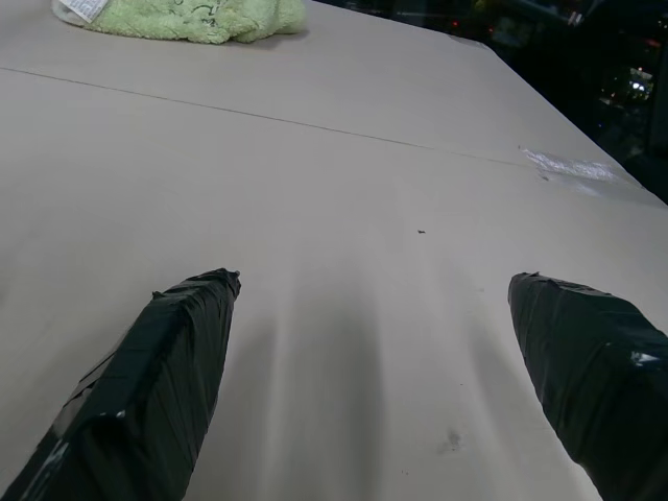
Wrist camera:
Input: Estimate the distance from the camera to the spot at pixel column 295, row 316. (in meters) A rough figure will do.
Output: Roughly 0.15 meters.
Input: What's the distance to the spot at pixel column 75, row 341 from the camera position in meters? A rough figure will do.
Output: Roughly 0.12 meters.
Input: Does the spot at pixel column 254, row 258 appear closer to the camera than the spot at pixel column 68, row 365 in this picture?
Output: No.
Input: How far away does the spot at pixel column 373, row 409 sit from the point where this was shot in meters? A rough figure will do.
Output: Roughly 0.13 meters.
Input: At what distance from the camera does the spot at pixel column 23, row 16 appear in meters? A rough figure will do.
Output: Roughly 0.31 meters.
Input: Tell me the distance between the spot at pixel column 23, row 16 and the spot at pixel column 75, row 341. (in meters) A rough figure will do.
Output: Roughly 0.32 meters.
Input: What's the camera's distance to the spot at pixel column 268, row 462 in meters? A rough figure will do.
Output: Roughly 0.11 meters.
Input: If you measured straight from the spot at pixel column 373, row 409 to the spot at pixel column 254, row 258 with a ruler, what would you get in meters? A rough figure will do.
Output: Roughly 0.07 meters.
